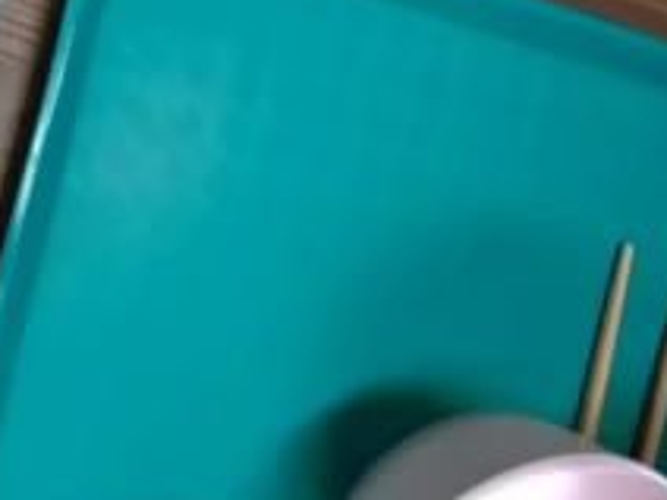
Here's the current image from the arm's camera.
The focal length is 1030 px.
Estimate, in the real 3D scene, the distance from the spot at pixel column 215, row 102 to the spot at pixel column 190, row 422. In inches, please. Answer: Just about 4.5 in.
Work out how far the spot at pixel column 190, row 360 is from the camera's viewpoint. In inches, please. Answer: Somewhere near 14.5 in.
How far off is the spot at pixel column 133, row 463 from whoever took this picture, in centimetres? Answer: 36.2 cm from the camera.
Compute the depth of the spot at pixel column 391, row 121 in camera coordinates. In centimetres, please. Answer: 39.3 cm, roughly.
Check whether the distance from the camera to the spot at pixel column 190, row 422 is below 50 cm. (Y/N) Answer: Y
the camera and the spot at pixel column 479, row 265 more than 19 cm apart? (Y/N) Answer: Y
